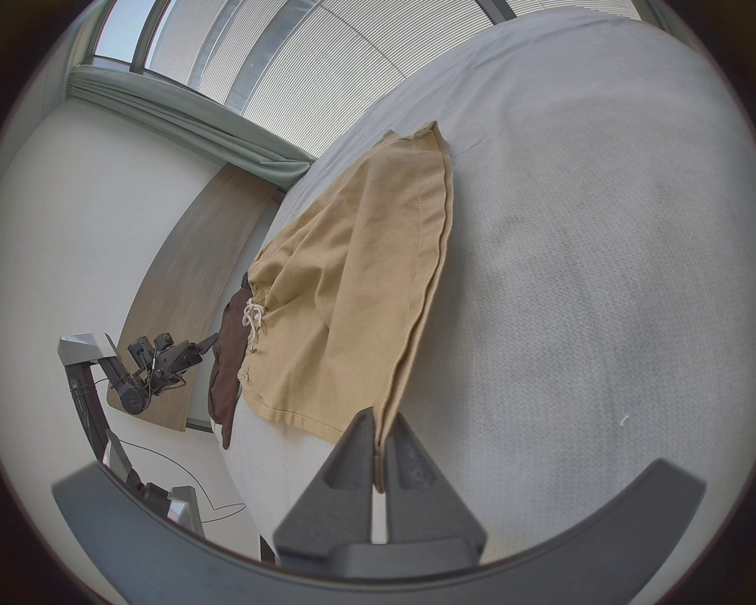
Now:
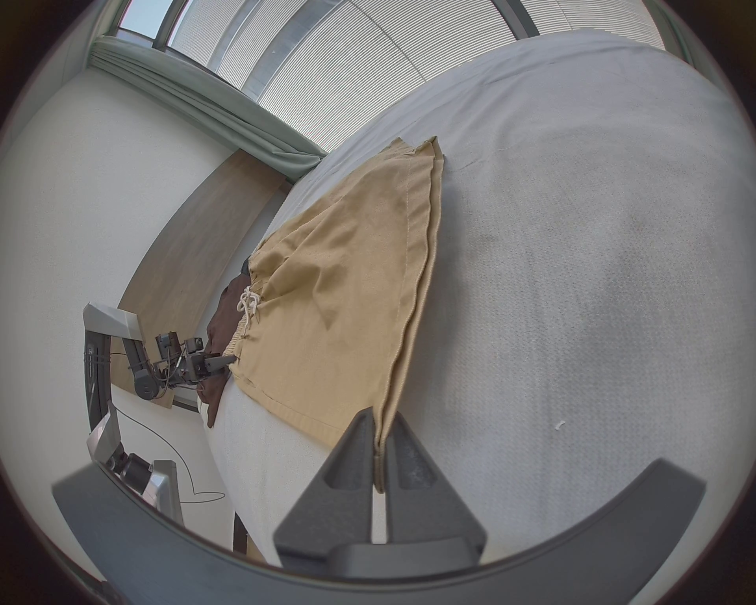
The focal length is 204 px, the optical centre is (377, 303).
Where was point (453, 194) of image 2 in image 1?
[463, 177]
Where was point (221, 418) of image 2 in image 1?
[235, 437]
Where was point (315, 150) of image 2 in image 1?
[304, 156]
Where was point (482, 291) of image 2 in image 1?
[517, 279]
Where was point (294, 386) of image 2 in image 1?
[310, 405]
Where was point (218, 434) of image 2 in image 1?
[234, 453]
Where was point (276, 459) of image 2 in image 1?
[297, 483]
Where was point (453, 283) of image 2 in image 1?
[481, 273]
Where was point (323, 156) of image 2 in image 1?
[312, 161]
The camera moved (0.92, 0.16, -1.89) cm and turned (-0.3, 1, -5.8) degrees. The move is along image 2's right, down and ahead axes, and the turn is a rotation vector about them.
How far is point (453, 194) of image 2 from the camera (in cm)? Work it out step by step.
Same point in image 1: (463, 177)
Lens distortion: too large to triangulate
Estimated depth ≈ 16.1 cm
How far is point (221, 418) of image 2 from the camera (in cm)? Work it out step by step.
Same point in image 1: (235, 437)
Lens distortion: too large to triangulate
Estimated depth ≈ 34.5 cm
